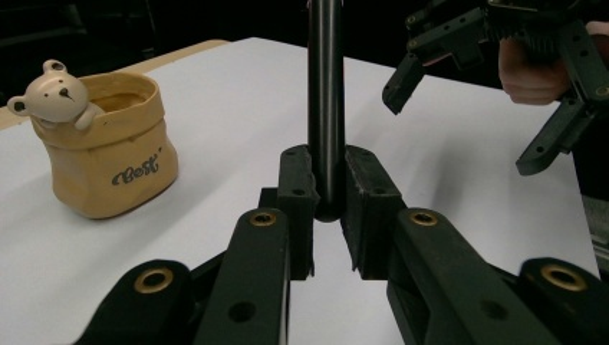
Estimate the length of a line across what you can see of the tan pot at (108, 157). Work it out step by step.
True size ~ 7.8 cm
Opposite edges: (49, 157), (159, 96)
Size in the image = sqrt((159 - 49)**2 + (157 - 96)**2) = 126 px
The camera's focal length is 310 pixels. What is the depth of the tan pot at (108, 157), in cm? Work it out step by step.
Distance from the camera = focal length * true size / size in the image = 310 * 7.8 / 126 = 19.2 cm
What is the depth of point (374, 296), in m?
0.19
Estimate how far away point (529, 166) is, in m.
0.16
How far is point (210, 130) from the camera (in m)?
0.32
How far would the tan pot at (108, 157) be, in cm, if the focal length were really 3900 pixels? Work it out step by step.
Distance from the camera = focal length * true size / size in the image = 3900 * 7.8 / 126 = 241.4 cm
